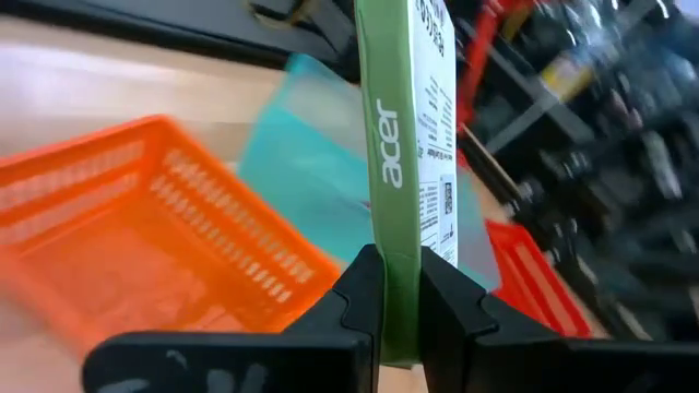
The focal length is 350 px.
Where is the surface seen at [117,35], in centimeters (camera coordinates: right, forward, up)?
(-20.4, 30.3, 14.3)

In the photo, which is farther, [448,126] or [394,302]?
[448,126]

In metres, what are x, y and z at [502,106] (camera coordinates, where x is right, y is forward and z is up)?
(0.417, 0.976, 0.260)

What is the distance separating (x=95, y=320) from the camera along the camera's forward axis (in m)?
0.173

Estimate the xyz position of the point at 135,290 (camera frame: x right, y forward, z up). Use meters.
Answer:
(-0.119, 0.193, -0.050)

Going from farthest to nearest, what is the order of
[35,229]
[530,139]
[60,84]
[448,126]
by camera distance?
[530,139] → [60,84] → [35,229] → [448,126]

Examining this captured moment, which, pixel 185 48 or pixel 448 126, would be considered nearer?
pixel 448 126

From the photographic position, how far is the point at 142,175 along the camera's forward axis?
8.64 inches

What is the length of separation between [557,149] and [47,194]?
1000 millimetres

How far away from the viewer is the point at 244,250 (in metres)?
0.225

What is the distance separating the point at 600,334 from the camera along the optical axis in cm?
59.1

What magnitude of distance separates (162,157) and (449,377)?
0.214m

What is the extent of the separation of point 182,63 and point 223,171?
19.9 centimetres

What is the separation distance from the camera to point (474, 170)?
2.366 ft

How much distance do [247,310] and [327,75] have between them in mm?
261

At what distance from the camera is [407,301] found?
85 mm

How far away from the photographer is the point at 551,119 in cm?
90.1

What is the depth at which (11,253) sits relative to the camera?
163 mm

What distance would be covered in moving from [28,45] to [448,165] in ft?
0.994

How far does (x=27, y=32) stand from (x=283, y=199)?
8.64 inches

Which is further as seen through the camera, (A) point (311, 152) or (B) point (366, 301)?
(A) point (311, 152)

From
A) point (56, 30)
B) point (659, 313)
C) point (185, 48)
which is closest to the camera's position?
point (56, 30)

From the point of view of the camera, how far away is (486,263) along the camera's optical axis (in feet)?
1.131
